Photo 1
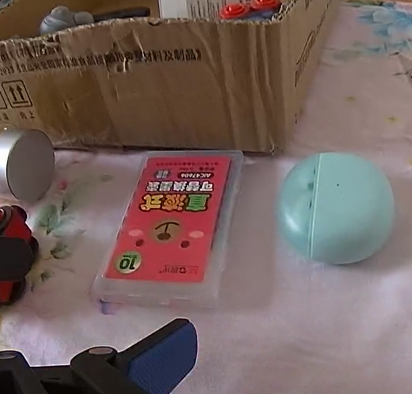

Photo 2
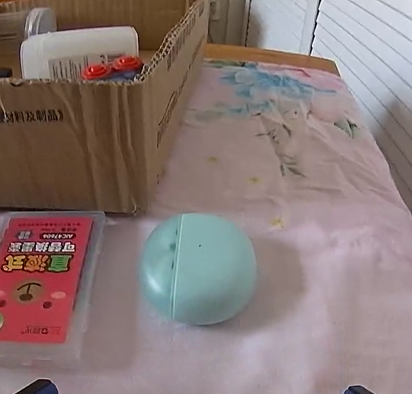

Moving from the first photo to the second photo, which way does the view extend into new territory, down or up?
Up.
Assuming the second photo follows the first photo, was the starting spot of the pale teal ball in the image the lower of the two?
No.
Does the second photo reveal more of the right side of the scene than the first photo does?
Yes.
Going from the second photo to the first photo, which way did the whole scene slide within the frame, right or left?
Right.
